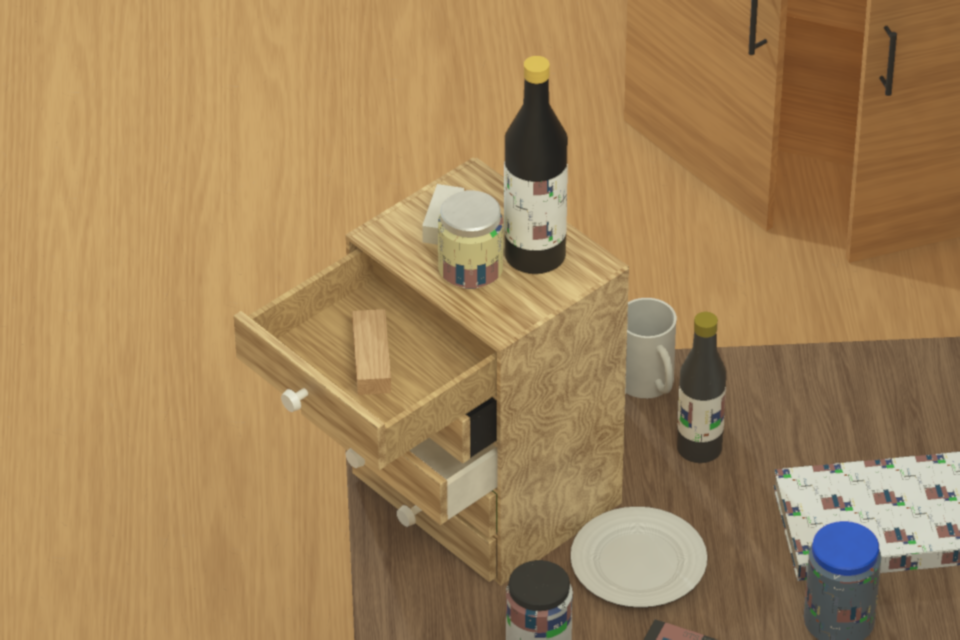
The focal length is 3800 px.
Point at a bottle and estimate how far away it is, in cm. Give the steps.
Position in the image: (535, 178)
Opposite edges: (504, 165), (567, 165)
Apparent span = 567 − 504 = 63 px
True span ≈ 7.5 cm
Distance from the camera = focal length × true span ÷ apparent span = 3800 × 7.5 ÷ 63 = 452.4 cm
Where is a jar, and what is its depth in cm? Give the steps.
Position in the image: (470, 240)
Opposite edges: (470, 191), (470, 288)
Apparent span = 288 − 191 = 97 px
True span ≈ 11.8 cm
Distance from the camera = focal length × true span ÷ apparent span = 3800 × 11.8 ÷ 97 = 462.3 cm
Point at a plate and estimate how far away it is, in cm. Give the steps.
Position in the image: (638, 556)
Opposite edges: (571, 557), (706, 557)
Apparent span = 706 − 571 = 135 px
True span ≈ 17.2 cm
Distance from the camera = focal length × true span ÷ apparent span = 3800 × 17.2 ÷ 135 = 484.1 cm
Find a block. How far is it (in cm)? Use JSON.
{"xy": [371, 352], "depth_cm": 461.6}
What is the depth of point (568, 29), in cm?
672.1
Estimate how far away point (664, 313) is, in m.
5.051
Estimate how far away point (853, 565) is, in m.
4.655
